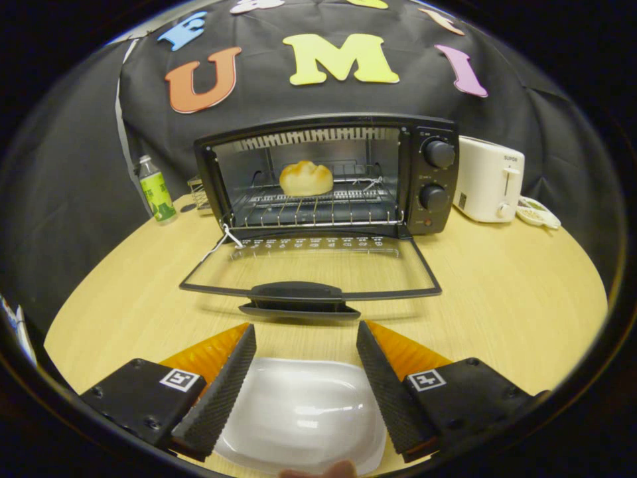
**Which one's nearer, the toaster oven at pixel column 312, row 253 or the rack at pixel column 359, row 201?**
Should be the toaster oven.

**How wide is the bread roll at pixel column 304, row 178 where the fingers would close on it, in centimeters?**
About 7.0 cm.

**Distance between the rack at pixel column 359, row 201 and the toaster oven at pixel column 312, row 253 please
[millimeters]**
Best guess: 129 mm.

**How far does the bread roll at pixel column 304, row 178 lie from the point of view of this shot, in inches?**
10.4 in or so.

